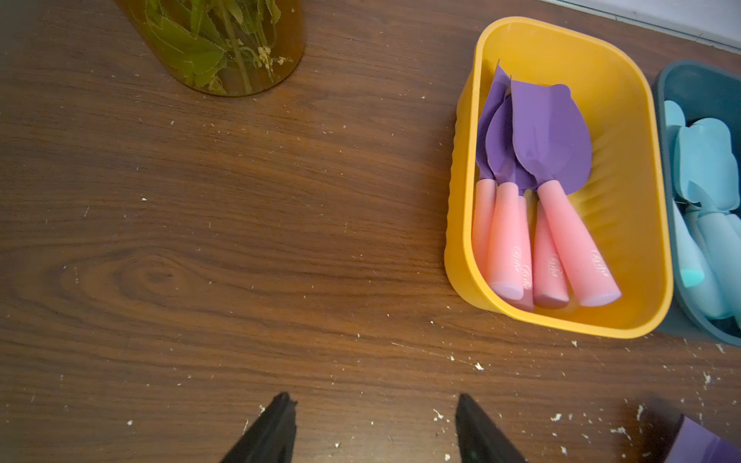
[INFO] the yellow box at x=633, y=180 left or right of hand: right
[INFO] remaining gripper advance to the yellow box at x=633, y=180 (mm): 166
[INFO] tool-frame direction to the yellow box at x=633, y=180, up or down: up
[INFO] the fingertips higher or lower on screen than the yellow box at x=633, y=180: lower
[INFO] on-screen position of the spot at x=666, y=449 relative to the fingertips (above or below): below
